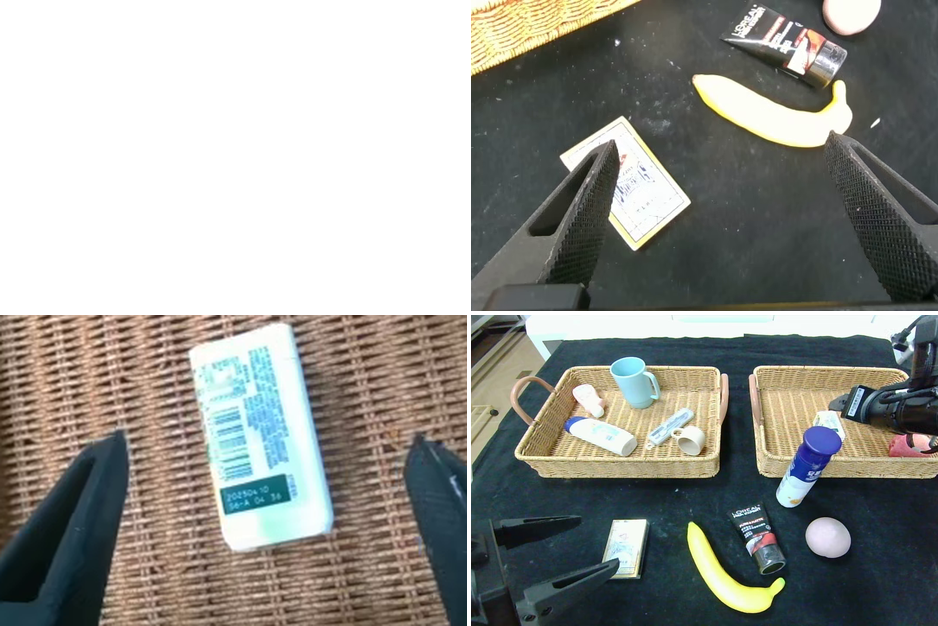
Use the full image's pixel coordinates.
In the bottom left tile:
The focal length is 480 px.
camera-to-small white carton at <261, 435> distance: 177 mm.
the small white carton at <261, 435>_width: 41 mm.
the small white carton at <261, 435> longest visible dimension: 79 mm.
